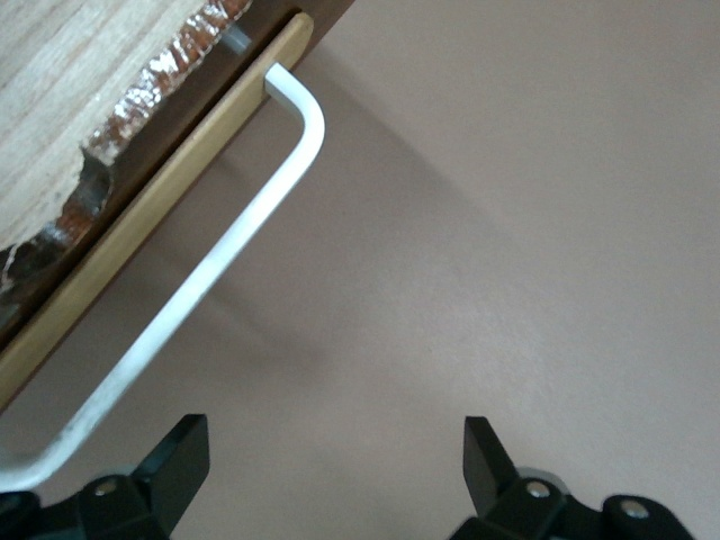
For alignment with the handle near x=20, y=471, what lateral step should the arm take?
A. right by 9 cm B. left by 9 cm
B. left by 9 cm
